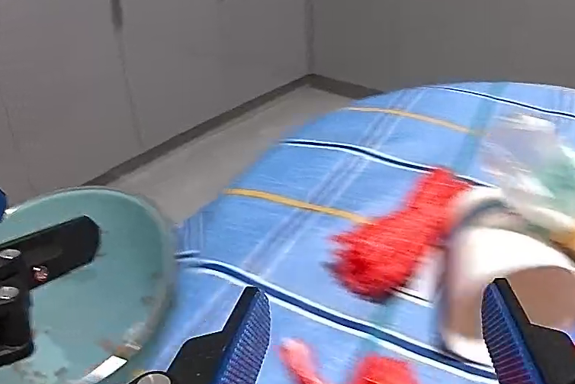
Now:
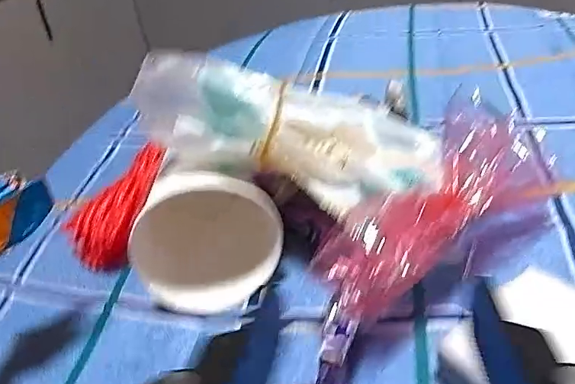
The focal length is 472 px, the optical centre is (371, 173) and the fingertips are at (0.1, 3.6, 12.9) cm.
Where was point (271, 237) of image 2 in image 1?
[571, 311]
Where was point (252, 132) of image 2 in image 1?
[574, 207]
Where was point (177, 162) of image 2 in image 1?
[496, 212]
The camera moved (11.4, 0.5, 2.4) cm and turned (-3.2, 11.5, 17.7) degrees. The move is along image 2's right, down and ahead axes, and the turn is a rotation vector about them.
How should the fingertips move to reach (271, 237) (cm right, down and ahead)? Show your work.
Same point in image 1: (571, 311)
Lens distortion: too large to triangulate
Depth by eye ≈ 20.9 cm
Right of the camera = (x − centre x) × depth ÷ focal length = (271 − 371) × 20.9 ÷ 472 = -4.4 cm
Down from the camera = (y − centre y) × depth ÷ focal length = (237 − 173) × 20.9 ÷ 472 = 2.8 cm
Offset = (right, down, depth) − fingertips = (-4.4, 2.8, 20.9) − (0.1, 3.6, 12.9) = (-4.5, -0.8, 8.0) cm
Between the fingers? no
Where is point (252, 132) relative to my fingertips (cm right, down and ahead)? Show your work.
Same point in image 1: (574, 207)
Lens distortion: too large to triangulate
Depth by eye ≈ 19.1 cm
Right of the camera = (x − centre x) × depth ÷ focal length = (252 − 371) × 19.1 ÷ 472 = -4.8 cm
Down from the camera = (y − centre y) × depth ÷ focal length = (132 − 173) × 19.1 ÷ 472 = -1.7 cm
Offset = (right, down, depth) − fingertips = (-4.8, -1.7, 19.1) − (0.1, 3.6, 12.9) = (-4.9, -5.3, 6.2) cm
Between the fingers? no
